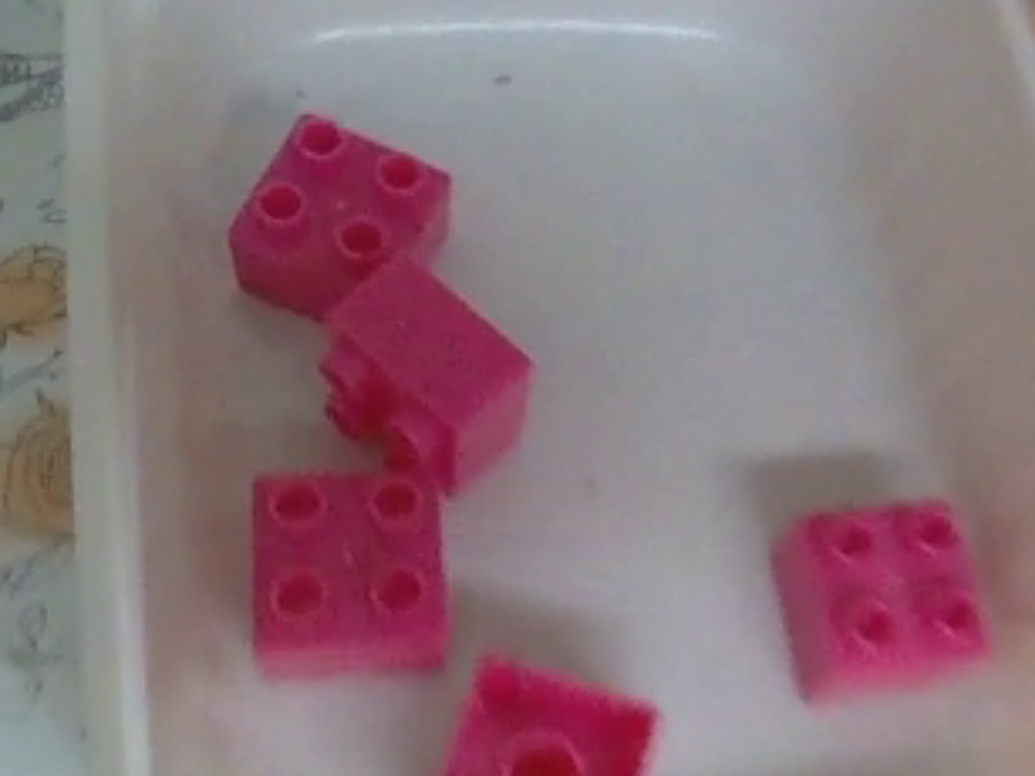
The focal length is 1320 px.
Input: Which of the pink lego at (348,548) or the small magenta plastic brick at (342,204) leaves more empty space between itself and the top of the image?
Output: The pink lego.
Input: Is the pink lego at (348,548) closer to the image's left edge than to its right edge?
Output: Yes.
